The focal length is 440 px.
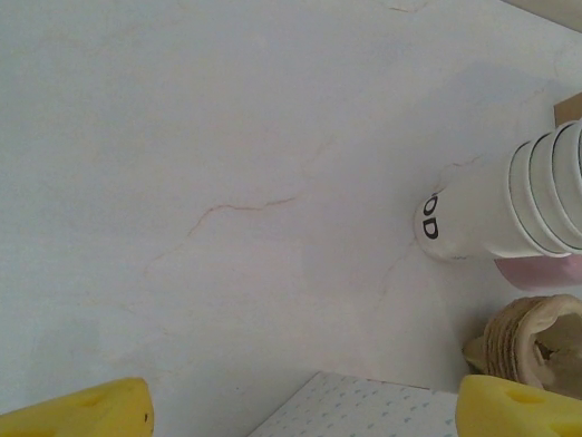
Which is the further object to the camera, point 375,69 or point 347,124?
point 375,69

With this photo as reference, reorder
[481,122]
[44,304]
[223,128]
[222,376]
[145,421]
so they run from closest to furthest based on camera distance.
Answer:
[145,421]
[44,304]
[222,376]
[223,128]
[481,122]

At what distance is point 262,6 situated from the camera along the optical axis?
37.8 centimetres

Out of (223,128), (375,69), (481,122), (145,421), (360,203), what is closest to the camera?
(145,421)

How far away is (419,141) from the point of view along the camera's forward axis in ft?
1.38

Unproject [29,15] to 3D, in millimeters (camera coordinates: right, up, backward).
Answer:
(-171, 133, -292)

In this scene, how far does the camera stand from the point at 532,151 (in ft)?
0.94

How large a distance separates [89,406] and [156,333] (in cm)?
20.9

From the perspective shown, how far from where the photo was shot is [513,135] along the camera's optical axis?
0.49 metres

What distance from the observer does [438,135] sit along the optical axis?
435 millimetres

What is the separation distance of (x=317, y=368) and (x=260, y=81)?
228mm

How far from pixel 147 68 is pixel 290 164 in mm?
125

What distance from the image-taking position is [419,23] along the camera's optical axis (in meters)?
0.46

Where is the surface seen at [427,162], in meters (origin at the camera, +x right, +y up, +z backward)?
(0.131, 0.054, -0.419)

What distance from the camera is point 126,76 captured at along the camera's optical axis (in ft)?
1.02

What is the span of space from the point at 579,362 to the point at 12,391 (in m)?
0.41

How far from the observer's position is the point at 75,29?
303mm

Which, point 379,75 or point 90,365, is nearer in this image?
point 90,365

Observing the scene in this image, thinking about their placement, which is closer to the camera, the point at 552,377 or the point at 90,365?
the point at 90,365

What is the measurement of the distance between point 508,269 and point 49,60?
1.378 ft

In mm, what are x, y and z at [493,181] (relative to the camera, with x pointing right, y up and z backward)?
(143, 26, -308)

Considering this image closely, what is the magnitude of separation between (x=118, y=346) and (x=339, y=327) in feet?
0.52

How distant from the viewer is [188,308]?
0.949 ft
